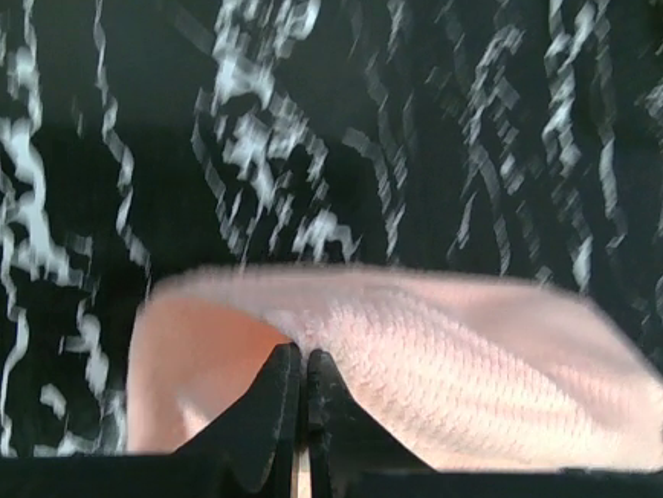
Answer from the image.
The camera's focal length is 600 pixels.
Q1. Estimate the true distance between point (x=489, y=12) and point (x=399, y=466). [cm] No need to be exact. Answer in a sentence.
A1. It's about 35 cm.

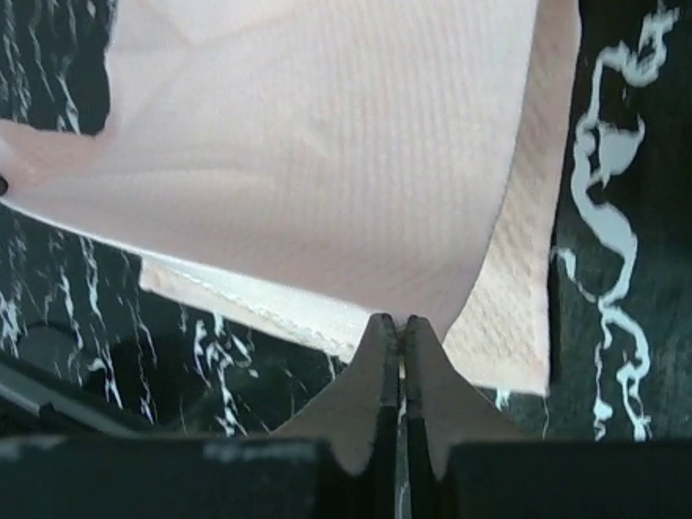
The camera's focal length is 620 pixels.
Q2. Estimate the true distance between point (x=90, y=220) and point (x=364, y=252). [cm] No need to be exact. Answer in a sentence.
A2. It's about 12 cm.

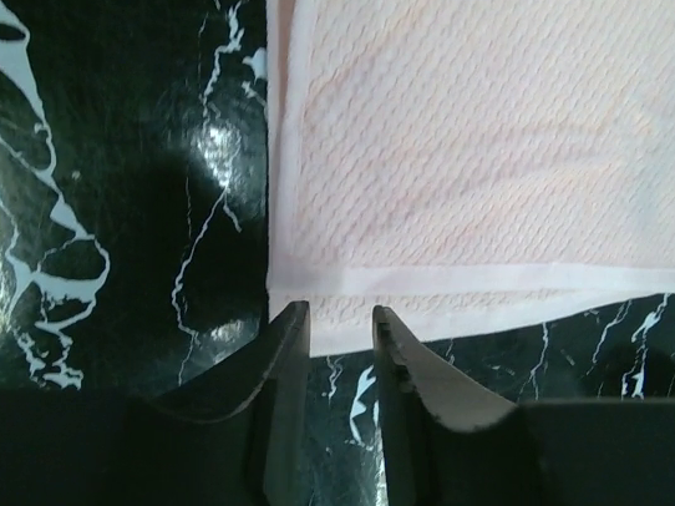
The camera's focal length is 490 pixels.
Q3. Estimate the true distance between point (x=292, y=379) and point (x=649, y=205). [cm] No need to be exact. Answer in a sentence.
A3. It's about 22 cm.

